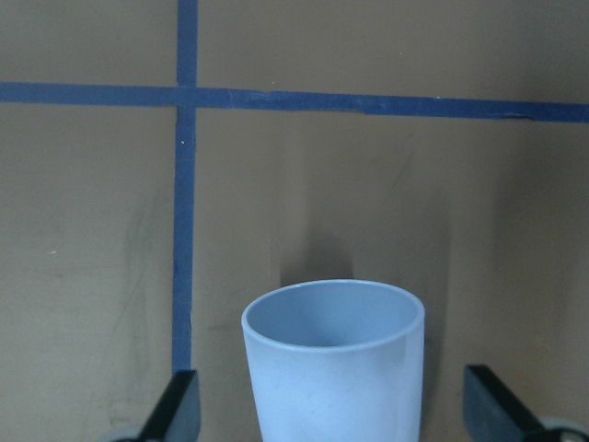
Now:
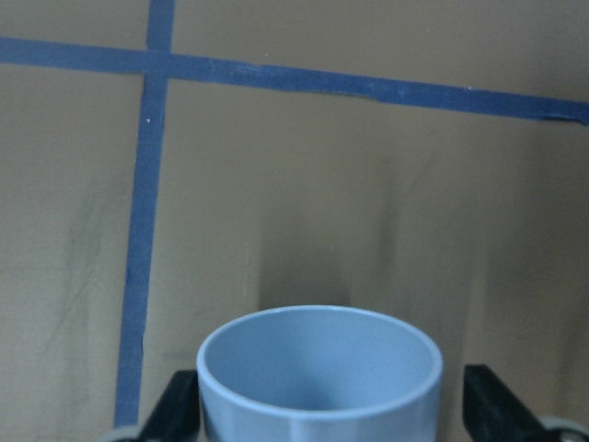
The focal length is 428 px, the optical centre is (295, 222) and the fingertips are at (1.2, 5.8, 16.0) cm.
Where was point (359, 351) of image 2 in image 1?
[362, 313]
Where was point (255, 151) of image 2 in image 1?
[270, 161]
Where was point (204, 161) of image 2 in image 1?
[230, 172]
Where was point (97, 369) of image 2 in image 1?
[155, 343]
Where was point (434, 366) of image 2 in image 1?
[418, 314]
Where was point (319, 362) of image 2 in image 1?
[331, 323]
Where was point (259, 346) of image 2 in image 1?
[284, 315]
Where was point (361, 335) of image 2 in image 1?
[363, 300]
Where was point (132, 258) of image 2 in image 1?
[178, 253]
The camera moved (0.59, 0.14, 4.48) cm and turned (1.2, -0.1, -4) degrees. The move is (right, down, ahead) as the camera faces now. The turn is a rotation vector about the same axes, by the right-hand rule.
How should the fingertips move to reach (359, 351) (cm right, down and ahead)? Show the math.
Same point in image 1: (362, 313)
Lens distortion: small
With the camera's turn undone = (362, 313) rotated by (-1.2, 0.1, 4) degrees = (356, 327)
Shift in y = 327 - 351 = -24 px
Pixels from centre = 327 - 222 = 105 px
Depth = (focal length * move down - pixels from centre * move ahead) / shift = (428 * 0.14 - 105 * 4.48) / (-24) = (59.92 - 470.4) / (-24) = -410.48 / (-24) = 17.1 cm
Right of the camera = (x - centre x) * depth / focal length = (359 - 295) * 17.1 / 428 = 2.6 cm
Down from the camera = (y - centre y) * depth / focal length = (351 - 222) * 17.1 / 428 = 5.2 cm
From the fingertips = (right, down, depth) - fingertips = (2.6, 5.2, 17.1) - (1.2, 5.8, 16.0) = (1.4, -0.6, 1.1) cm
Between the fingers? maybe
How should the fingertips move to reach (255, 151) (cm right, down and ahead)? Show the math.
Same point in image 1: (270, 161)
Lens distortion: small
With the camera's turn undone = (270, 161) rotated by (-1.2, 0.1, 4) degrees = (275, 169)
Shift in x = 275 - 255 = 20 px
Pixels from centre = 275 - 295 = -20 px
Depth = (focal length * move right - pixels from centre * move ahead) / shift = (428 * 0.59 - (-20) * 4.48) / 20 = (252.52 - (-89.6)) / 20 = 342.12 / 20 = 17.1 cm
Right of the camera = (x - centre x) * depth / focal length = (255 - 295) * 17.1 / 428 = -1.6 cm
Down from the camera = (y - centre y) * depth / focal length = (151 - 222) * 17.1 / 428 = -2.8 cm
From the fingertips = (right, down, depth) - fingertips = (-1.6, -2.8, 17.1) - (1.2, 5.8, 16.0) = (-2.8, -8.6, 1.1) cm
Between the fingers? no
